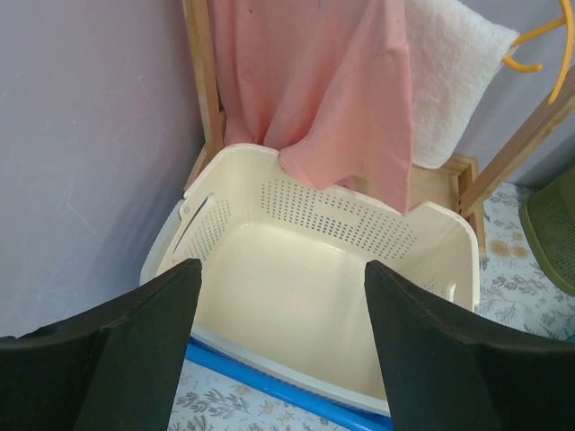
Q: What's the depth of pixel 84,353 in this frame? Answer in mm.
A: About 64 mm.
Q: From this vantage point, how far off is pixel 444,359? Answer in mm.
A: About 73 mm.
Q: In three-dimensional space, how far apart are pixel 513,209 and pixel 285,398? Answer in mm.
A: About 637 mm.
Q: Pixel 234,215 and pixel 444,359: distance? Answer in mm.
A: About 546 mm.
